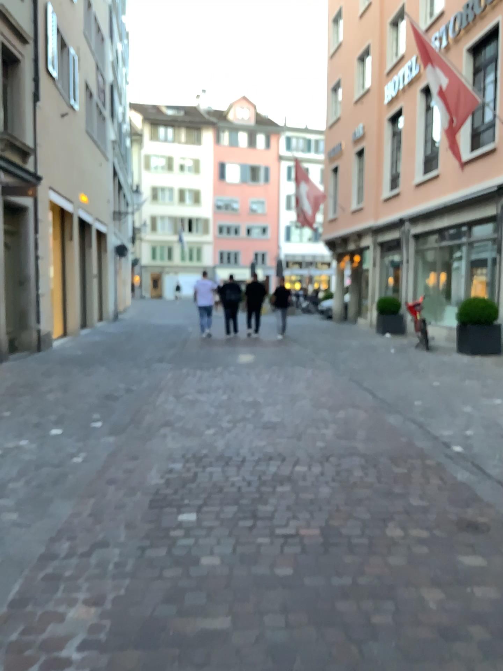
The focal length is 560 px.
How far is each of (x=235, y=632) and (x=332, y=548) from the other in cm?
82

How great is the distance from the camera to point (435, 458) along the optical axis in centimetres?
426

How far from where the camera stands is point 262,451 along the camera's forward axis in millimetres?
4410

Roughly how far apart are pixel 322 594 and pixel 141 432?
115 inches

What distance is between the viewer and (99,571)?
257 centimetres

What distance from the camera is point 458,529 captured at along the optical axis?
2977 mm

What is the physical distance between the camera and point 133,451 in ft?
14.6

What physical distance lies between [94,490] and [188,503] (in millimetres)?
689

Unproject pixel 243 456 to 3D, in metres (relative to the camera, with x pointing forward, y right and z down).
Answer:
(4.27, -0.05, 0.97)

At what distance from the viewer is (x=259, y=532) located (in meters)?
2.95

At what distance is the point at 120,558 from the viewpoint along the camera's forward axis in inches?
106

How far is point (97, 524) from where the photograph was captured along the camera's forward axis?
3.10 m

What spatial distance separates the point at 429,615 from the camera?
2.19 metres

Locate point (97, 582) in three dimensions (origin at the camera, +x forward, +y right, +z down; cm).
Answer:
(247, -67, 111)

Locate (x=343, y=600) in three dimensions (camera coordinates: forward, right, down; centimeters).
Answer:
(230, 38, 111)
